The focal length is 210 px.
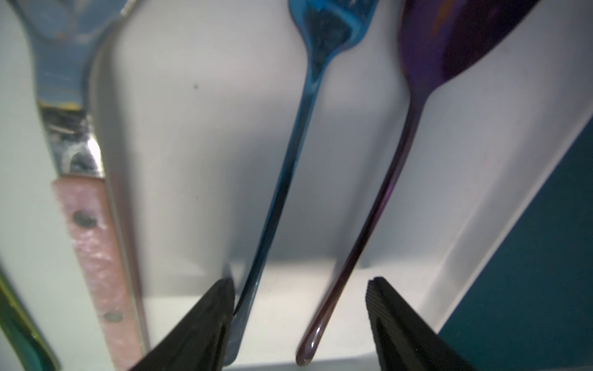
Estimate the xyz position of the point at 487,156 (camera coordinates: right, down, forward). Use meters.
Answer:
(0.084, -0.010, 0.091)

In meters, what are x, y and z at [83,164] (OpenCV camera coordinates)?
(-0.065, -0.004, 0.064)

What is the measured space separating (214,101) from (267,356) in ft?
0.45

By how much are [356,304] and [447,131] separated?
0.311ft

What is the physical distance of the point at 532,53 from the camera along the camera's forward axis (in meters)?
0.07

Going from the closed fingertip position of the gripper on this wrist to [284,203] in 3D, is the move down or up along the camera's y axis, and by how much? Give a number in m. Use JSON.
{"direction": "up", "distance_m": 0.042}

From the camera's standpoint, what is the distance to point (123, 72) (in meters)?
0.06

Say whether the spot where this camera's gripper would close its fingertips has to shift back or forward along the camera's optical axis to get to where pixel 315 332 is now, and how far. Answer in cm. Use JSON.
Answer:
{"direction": "forward", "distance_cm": 2.3}

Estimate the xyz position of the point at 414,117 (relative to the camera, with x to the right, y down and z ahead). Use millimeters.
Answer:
(44, -21, 76)

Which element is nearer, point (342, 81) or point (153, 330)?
point (342, 81)

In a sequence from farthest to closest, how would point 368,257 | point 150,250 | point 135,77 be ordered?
point 368,257 > point 150,250 > point 135,77

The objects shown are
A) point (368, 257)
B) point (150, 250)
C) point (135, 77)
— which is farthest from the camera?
point (368, 257)

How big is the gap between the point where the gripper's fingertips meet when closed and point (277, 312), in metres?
0.03

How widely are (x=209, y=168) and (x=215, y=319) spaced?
53 millimetres

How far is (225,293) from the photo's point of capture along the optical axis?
8.8 cm

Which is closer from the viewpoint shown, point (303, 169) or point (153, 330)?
point (303, 169)

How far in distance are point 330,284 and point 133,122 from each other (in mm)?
106

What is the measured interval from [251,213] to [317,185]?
29 mm

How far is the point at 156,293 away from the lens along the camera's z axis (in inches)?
3.70

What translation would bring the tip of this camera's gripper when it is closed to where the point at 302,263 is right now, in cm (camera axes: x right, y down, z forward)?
(-0.1, -1.3, 0.6)

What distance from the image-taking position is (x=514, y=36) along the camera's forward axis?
72 mm

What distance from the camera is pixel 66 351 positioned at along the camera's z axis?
10.0 cm

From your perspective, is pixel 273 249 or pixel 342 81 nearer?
pixel 342 81

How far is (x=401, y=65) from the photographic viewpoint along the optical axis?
0.227 ft

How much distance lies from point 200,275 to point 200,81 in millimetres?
76

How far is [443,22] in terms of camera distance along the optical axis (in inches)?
2.39

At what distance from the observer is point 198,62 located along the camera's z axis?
0.06 metres
